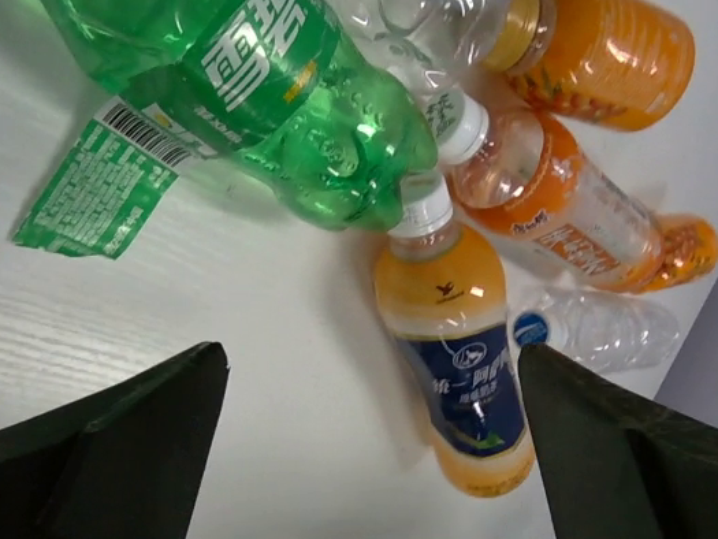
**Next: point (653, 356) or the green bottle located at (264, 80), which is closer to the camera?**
The green bottle located at (264, 80).

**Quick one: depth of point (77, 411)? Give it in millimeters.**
96 mm.

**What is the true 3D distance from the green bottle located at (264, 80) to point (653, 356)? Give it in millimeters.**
399 mm.

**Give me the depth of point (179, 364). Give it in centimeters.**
12.4 cm.

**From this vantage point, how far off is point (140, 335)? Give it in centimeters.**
20.7 cm.

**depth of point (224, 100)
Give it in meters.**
0.141 m.

